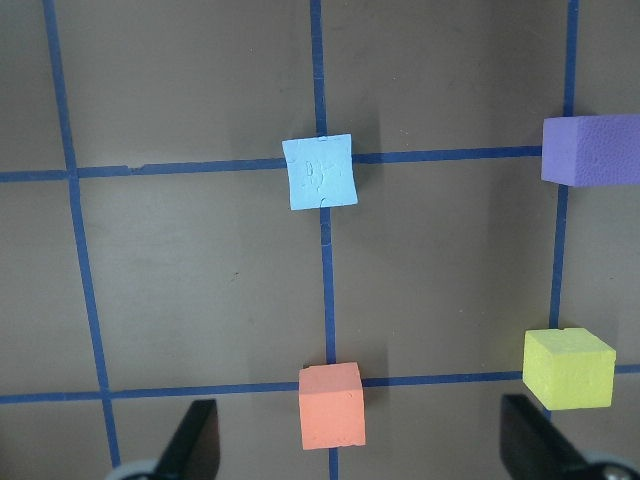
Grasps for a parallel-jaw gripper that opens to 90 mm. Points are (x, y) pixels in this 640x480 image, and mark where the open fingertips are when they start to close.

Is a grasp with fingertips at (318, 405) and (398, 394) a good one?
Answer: No

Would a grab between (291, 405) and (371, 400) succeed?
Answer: Yes

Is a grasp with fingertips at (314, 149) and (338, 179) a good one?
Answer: No

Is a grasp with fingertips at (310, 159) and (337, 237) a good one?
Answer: No

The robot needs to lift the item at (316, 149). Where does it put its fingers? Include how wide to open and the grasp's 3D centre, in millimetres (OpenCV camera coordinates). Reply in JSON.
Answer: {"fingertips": [[278, 175], [361, 165]], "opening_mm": 76, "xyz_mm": [-2, -63, 425]}

